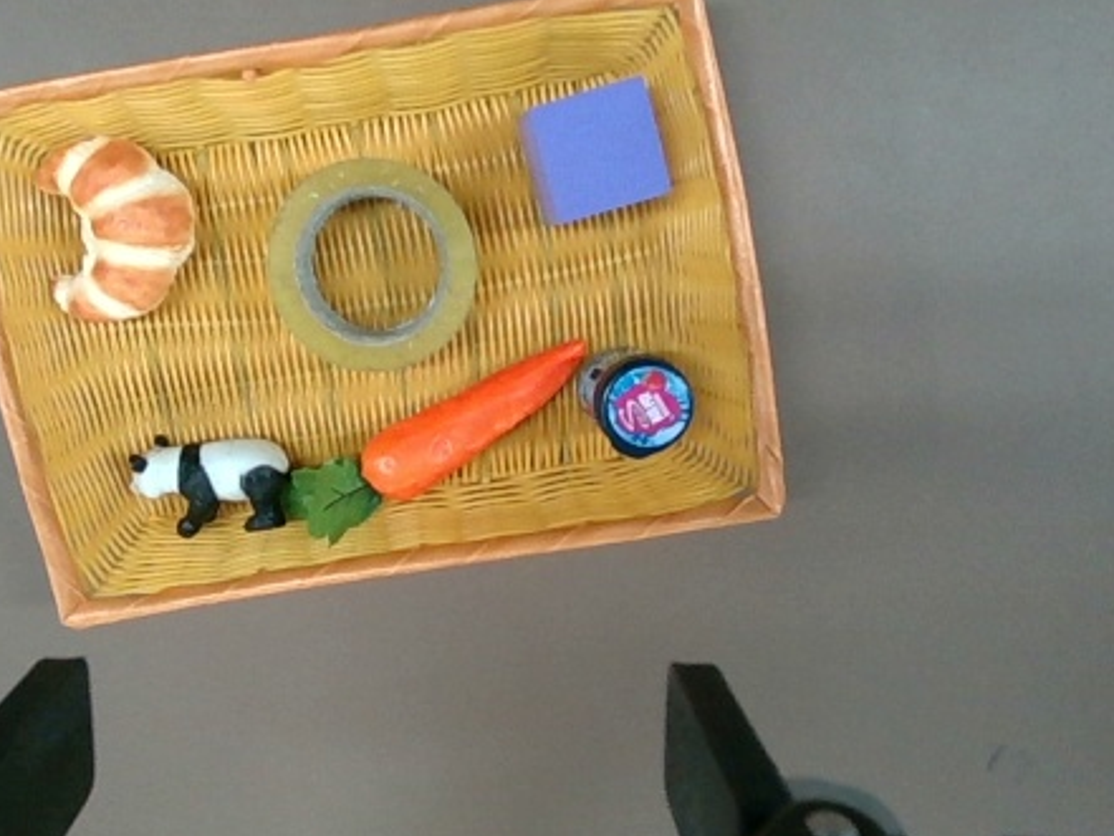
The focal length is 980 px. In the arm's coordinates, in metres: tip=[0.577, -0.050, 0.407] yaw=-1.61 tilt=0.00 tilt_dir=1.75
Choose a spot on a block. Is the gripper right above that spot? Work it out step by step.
Block: pixel (597, 157)
Spot straight below the gripper: (424, 397)
Offset right in the picture ≈ 0.091 m
Offset up in the picture ≈ 0.129 m
Picture right, in the arm's axes = (cos(yaw), sin(yaw)) = (cos(-1.61), sin(-1.61)) = (-0.039, -0.999)
Picture up, in the arm's axes = (-sin(yaw), cos(yaw)) = (0.999, -0.039)
Move = offset right · picture right + offset up · picture up = 0.091 · (-0.039, -0.999) + 0.129 · (0.999, -0.039) = (0.125, -0.096) m
New position = tip + move = (0.577, -0.050) + (0.125, -0.096) = (0.702, -0.146) m
Distance to move = √(0.125² + (-0.096)²) = 0.158 m
Lined up (within 0.02 m)? 0.158 ≥ 0.02, so no
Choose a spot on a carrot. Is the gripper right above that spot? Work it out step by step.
Carrot: pixel (445, 435)
Spot straight below the gripper: (424, 397)
Offset right in the picture ≈ 0.013 m
Offset up in the picture ≈ -0.018 m
Picture right, in the arm's axes = (cos(yaw), sin(yaw)) = (cos(-1.61), sin(-1.61)) = (-0.039, -0.999)
Picture up, in the arm's axes = (-sin(yaw), cos(yaw)) = (0.999, -0.039)
Move = offset right · picture right + offset up · picture up = 0.013 · (-0.039, -0.999) + (-0.018) · (0.999, -0.039) = (-0.018, -0.012) m
New position = tip + move = (0.577, -0.050) + (-0.018, -0.012) = (0.559, -0.062) m
Distance to move = √((-0.018)² + (-0.012)²) = 0.022 m
Lined up (within 0.02 m)? 0.022 ≥ 0.02, so no
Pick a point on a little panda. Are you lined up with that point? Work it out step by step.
Little panda: pixel (238, 468)
Spot straight below the gripper: (424, 397)
Offset right in the picture ≈ -0.102 m
Offset up in the picture ≈ -0.034 m
Picture right, in the arm's axes = (cos(yaw), sin(yaw)) = (cos(-1.61), sin(-1.61)) = (-0.039, -0.999)
Picture up, in the arm's axes = (-sin(yaw), cos(yaw)) = (0.999, -0.039)
Move = offset right · picture right + offset up · picture up = -0.102 · (-0.039, -0.999) + (-0.034) · (0.999, -0.039) = (-0.030, 0.103) m
New position = tip + move = (0.577, -0.050) + (-0.030, 0.103) = (0.547, 0.053) m
Distance to move = √((-0.030)² + 0.103²) = 0.107 m
Lined up (within 0.02 m)? 0.107 ≥ 0.02, so no
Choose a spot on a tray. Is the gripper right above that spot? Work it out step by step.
Tray: pixel (428, 89)
Spot straight below the gripper: (424, 397)
Offset right in the picture ≈ 0.006 m
Offset up in the picture ≈ 0.171 m
Picture right, in the arm's axes = (cos(yaw), sin(yaw)) = (cos(-1.61), sin(-1.61)) = (-0.039, -0.999)
Picture up, in the arm's axes = (-sin(yaw), cos(yaw)) = (0.999, -0.039)
Move = offset right · picture right + offset up · picture up = 0.006 · (-0.039, -0.999) + 0.171 · (0.999, -0.039) = (0.171, -0.013) m
New position = tip + move = (0.577, -0.050) + (0.171, -0.013) = (0.748, -0.063) m
Distance to move = √(0.171² + (-0.013)²) = 0.171 m
Lined up (within 0.02 m)? 0.171 ≥ 0.02, so no
